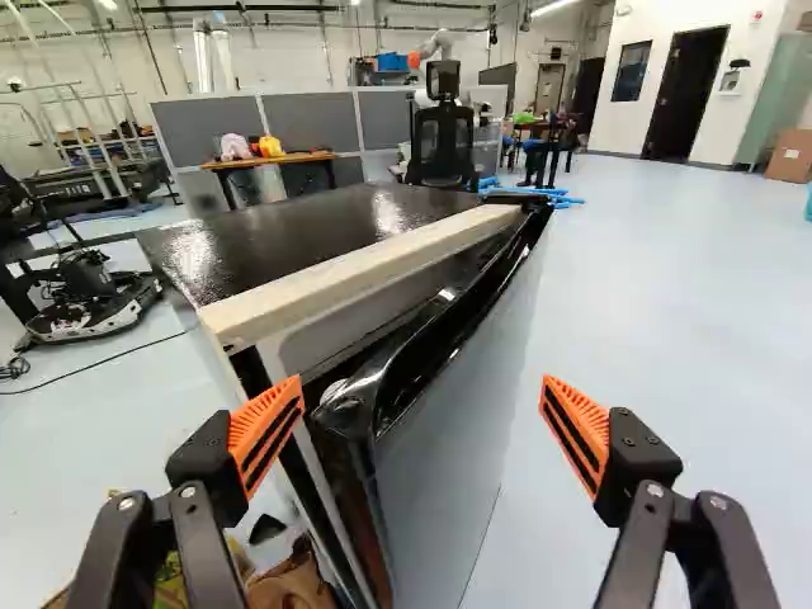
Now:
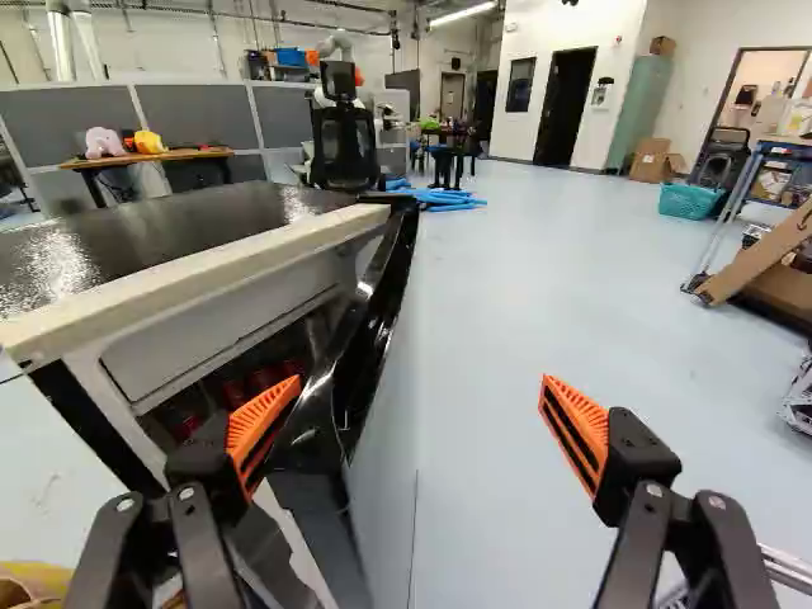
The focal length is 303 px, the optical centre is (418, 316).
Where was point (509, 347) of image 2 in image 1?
[608, 364]
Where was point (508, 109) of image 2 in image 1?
[614, 99]
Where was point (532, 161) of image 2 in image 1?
[641, 156]
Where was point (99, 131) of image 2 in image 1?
[232, 137]
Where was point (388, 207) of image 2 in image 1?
[519, 208]
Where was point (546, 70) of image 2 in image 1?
[663, 54]
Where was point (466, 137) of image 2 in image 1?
[563, 131]
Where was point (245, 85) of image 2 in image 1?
[351, 91]
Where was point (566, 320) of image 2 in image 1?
[681, 340]
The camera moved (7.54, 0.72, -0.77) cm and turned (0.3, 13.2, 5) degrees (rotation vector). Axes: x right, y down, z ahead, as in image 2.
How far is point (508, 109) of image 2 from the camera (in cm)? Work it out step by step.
In image 1: (614, 99)
Lens distortion: small
Corrected for the turn = (614, 99) rotated by (-0.3, -13.2, -5) degrees = (509, 112)
Disparity in y = 112 - 109 = 3 px, too small to triangulate
Estimated depth ≈ 668.4 cm
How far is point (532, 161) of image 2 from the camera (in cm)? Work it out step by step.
In image 1: (641, 156)
Lens distortion: small
Corrected for the turn = (641, 156) rotated by (-0.3, -13.2, -5) degrees = (535, 163)
Disparity in x = 535 - 532 = 3 px, too small to triangulate
Estimated depth ≈ 658.6 cm
